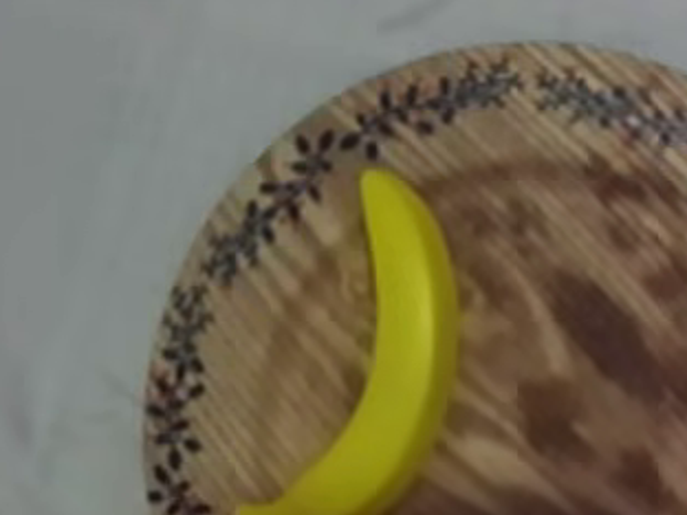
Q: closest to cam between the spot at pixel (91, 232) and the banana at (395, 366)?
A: The spot at pixel (91, 232) and the banana at (395, 366) differ in depth, and the closer of them is the banana at (395, 366).
